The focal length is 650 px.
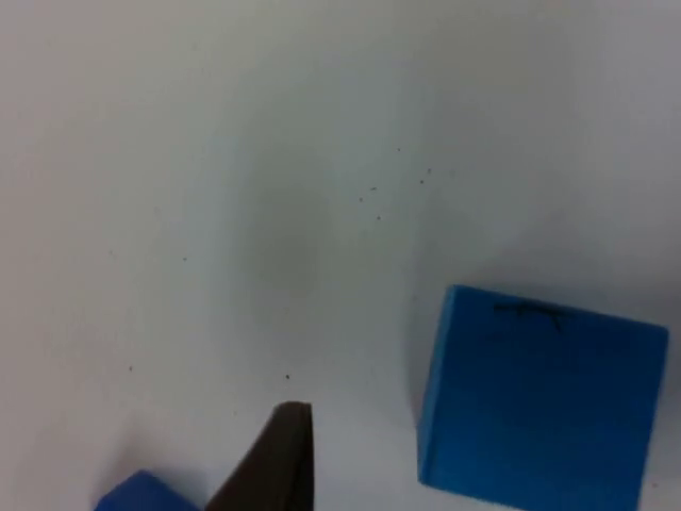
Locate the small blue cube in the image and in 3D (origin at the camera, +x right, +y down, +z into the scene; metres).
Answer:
(139, 495), at (-0.061, 0.068, 0.201)

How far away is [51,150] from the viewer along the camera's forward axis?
0.225 meters

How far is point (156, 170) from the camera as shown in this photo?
220 mm

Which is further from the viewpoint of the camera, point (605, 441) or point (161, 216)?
point (161, 216)

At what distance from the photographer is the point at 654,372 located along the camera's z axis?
0.150m

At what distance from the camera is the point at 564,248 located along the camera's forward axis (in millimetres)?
203

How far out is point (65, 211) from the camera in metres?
0.222

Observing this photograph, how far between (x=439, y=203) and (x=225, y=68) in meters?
0.086

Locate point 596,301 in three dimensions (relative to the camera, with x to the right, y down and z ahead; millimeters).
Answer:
(79, 9, 201)

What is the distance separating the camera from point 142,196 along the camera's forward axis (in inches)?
8.65

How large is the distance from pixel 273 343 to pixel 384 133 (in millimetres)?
78

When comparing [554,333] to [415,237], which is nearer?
[554,333]

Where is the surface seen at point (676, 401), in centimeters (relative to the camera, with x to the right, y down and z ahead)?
(10.1, 3.8, 19.6)

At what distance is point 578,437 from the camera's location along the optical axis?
0.492 feet

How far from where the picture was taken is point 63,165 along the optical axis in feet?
0.734

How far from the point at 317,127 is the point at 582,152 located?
0.278ft

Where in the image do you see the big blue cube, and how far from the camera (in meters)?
(537, 399), 0.152 meters

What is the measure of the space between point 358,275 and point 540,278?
5.7cm
